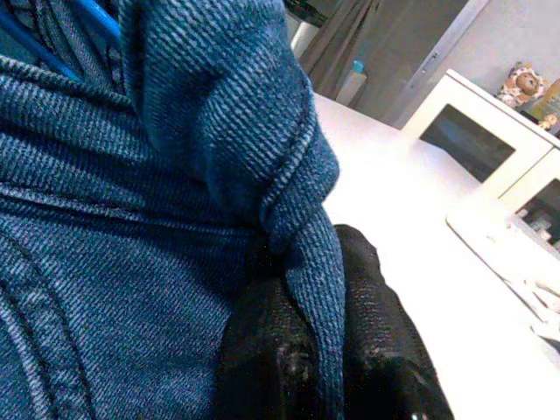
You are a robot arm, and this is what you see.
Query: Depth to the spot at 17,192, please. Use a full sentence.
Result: The distance between the lens and the spot at 17,192 is 7.4 cm.
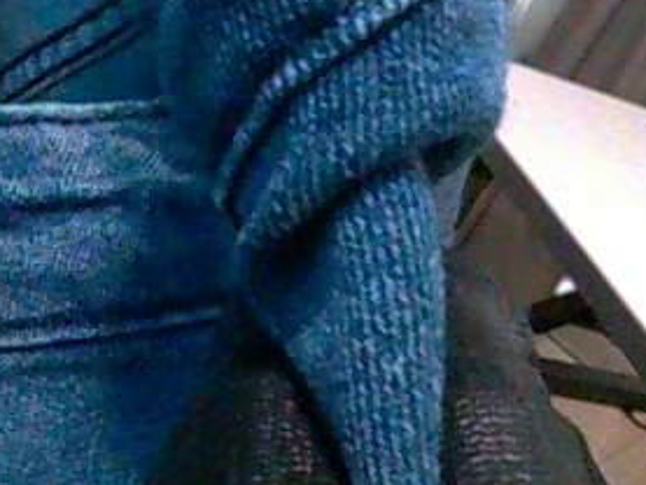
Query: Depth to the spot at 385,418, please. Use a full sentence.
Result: The distance between the lens and the spot at 385,418 is 6.4 cm.
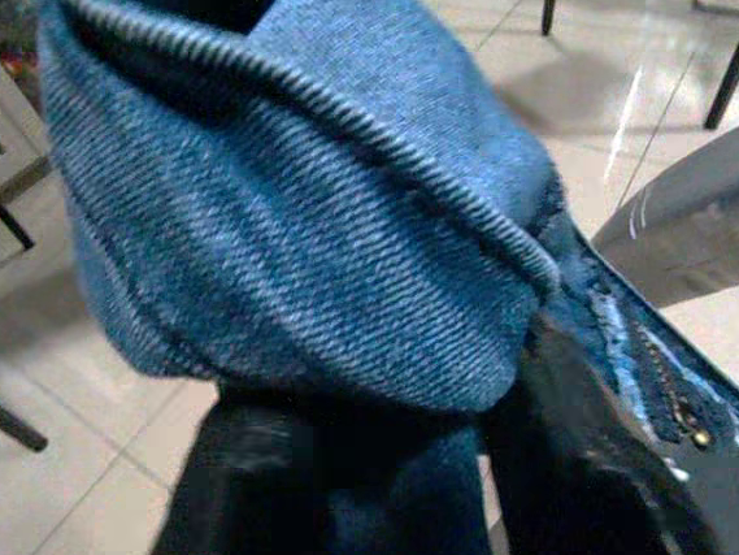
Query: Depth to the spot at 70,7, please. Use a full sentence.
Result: The distance between the lens and the spot at 70,7 is 5.5 cm.
